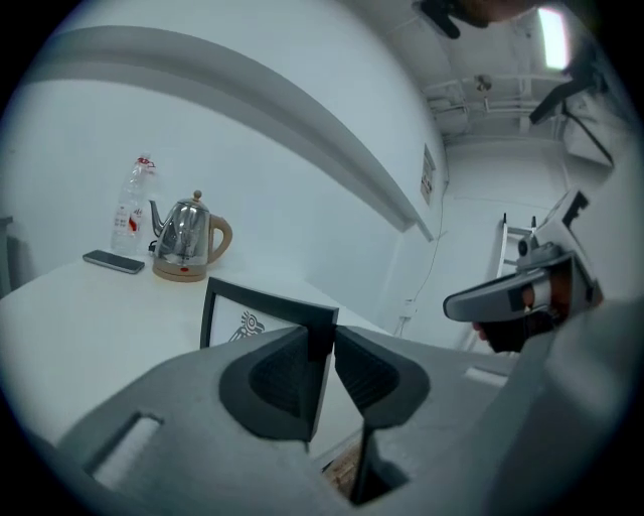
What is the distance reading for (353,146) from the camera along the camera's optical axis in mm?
633

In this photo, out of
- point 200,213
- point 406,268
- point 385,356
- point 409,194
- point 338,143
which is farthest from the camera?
point 406,268

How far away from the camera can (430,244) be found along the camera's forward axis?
65.80 inches

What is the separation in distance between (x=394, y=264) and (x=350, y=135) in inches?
44.08

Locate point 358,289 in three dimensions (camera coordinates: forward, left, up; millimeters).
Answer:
(1074, -262, -251)

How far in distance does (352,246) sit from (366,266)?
235 millimetres

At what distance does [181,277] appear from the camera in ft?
0.98

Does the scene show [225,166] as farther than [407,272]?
No

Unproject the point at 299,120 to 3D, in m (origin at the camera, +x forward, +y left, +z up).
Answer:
(0.539, 0.104, 0.601)

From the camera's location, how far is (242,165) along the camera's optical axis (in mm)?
474

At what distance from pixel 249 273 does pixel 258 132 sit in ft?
1.84

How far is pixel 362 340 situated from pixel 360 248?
3.062 ft

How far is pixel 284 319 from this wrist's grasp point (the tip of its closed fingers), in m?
0.04

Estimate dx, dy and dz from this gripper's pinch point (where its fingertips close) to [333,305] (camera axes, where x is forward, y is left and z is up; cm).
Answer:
(42.3, -3.1, -13.0)

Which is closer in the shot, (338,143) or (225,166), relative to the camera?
(225,166)

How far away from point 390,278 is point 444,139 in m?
2.23

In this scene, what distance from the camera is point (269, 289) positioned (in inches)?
18.97

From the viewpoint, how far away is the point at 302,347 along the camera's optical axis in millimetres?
102

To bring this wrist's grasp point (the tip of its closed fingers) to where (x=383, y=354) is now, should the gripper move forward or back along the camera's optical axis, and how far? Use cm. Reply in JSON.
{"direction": "back", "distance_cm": 4.3}

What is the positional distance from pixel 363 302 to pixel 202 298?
1.10 meters

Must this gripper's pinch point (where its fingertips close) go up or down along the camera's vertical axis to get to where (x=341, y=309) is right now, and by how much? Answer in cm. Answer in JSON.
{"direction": "down", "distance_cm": 13.8}

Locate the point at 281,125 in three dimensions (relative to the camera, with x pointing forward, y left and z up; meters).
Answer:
(0.511, 0.174, 0.547)

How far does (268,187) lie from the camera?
0.56 metres

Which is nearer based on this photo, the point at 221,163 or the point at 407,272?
the point at 221,163

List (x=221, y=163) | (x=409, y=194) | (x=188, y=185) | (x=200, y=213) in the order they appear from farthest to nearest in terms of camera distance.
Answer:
(x=409, y=194) → (x=221, y=163) → (x=188, y=185) → (x=200, y=213)

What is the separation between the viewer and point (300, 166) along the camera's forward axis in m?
0.61

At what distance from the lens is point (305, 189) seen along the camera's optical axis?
0.66 metres
